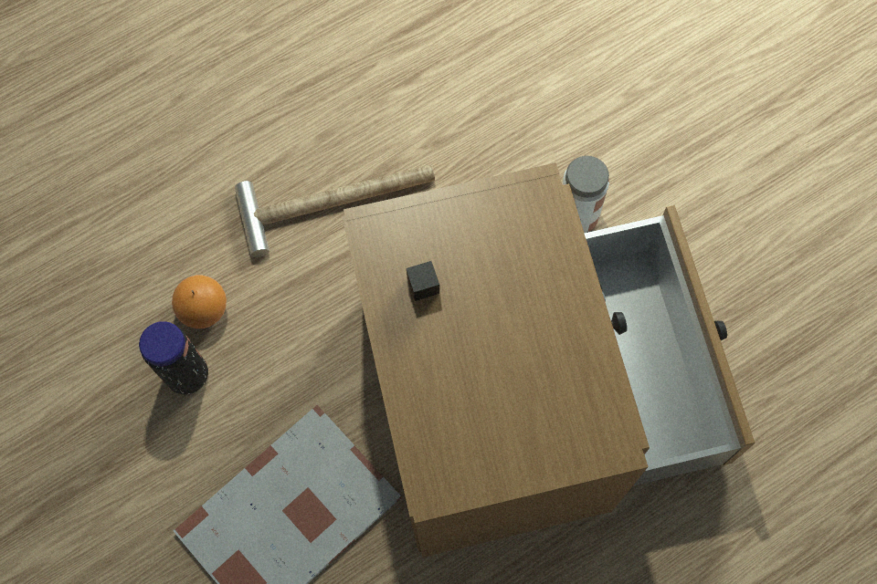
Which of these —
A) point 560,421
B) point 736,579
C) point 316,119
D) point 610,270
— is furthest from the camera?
point 316,119

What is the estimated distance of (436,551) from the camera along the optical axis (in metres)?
1.45

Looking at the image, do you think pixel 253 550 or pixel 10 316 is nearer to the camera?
pixel 253 550

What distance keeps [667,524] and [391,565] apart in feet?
1.20

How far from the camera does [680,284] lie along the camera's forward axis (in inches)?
57.84

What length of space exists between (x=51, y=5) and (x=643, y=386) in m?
1.08

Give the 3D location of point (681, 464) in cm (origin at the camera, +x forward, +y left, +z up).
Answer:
(141.0, -30.3, -21.6)

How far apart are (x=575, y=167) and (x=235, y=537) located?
0.66 metres

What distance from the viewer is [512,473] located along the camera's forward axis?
1204mm

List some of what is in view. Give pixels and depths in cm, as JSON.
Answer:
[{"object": "hammer", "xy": [316, 202], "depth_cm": 161.9}]

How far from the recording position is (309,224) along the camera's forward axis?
163.4cm

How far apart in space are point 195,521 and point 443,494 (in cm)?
44.0

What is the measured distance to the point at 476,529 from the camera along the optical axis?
1.34m

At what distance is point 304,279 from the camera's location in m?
1.60

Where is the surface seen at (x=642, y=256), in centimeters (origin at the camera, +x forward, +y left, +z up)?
(159.0, -28.7, 4.9)

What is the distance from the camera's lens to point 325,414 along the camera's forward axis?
1.53m

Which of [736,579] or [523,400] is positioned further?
[736,579]

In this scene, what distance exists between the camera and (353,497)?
1.49 meters
